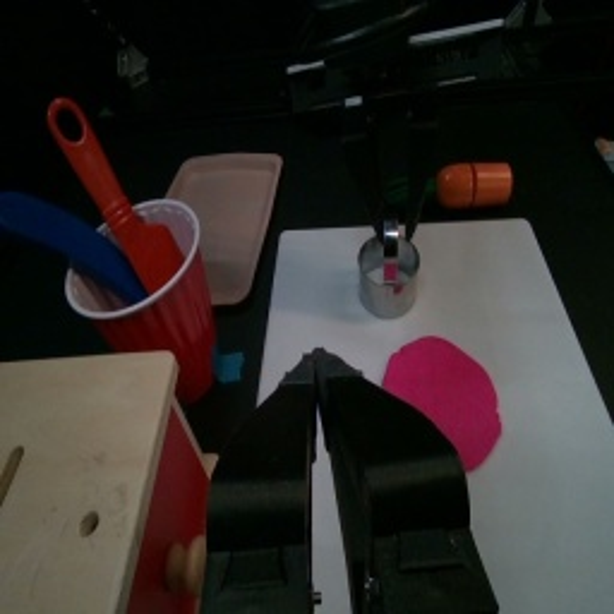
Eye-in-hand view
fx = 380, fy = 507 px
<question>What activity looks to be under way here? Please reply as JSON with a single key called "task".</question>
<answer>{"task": "cutting shapes from flattened pink dough"}</answer>
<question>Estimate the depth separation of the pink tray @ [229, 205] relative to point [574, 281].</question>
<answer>With point [574, 281] set to zero depth, the pink tray @ [229, 205] sits at 12.6 cm.</answer>
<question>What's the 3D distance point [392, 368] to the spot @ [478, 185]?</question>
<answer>The spot @ [478, 185] lies at a distance from point [392, 368] of about 17.6 cm.</answer>
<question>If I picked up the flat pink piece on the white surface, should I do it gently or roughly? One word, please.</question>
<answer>Gently</answer>
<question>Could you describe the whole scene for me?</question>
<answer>A robot's black gripper reaches over a dark table, where a white board holds a flat piece of bright pink material and a round metal piece with a handle. To the left are a red cup holding a red and a blue utensil, a pale pink tray, and a wooden box with a red side. Another dark gripper seems to be at the metal piece, and an orange object lies just beyond the board.</answer>
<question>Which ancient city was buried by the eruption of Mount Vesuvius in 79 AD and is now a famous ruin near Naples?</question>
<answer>Pompeii</answer>
